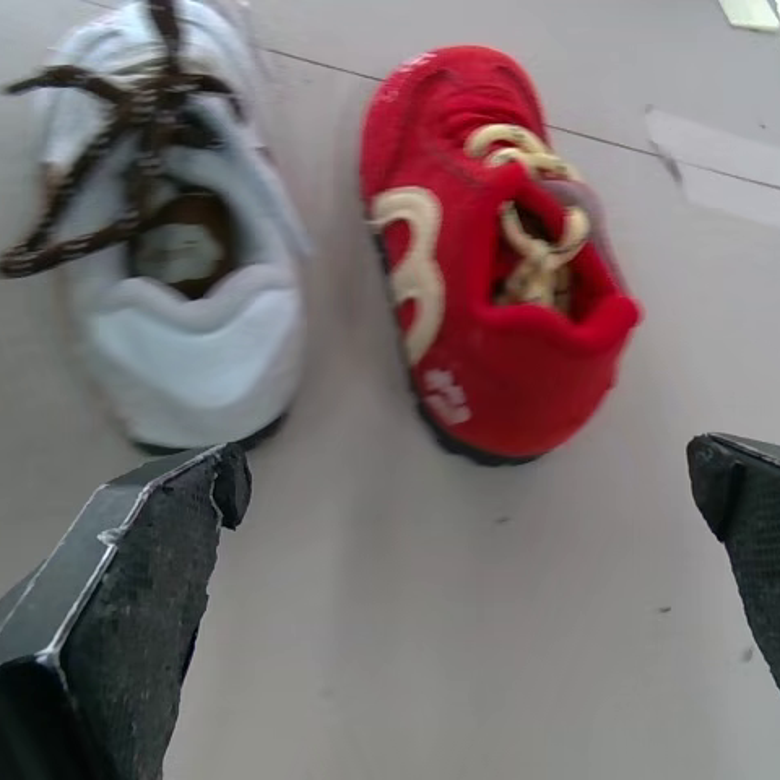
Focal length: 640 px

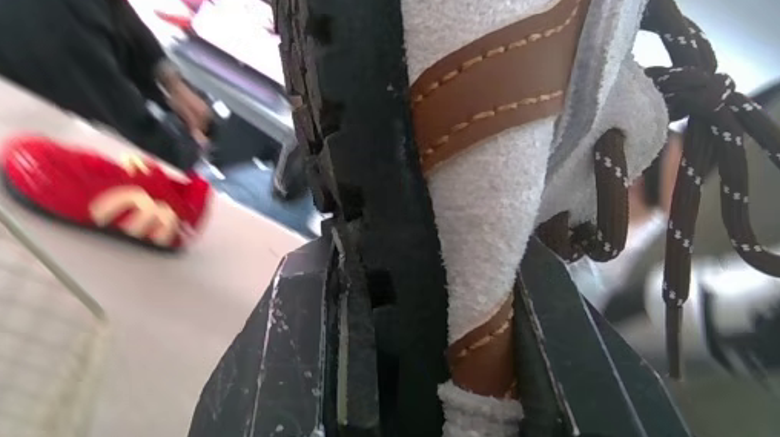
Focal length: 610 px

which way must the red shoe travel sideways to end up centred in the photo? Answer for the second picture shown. Right.
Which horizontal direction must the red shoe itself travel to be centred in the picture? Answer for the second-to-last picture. Left.
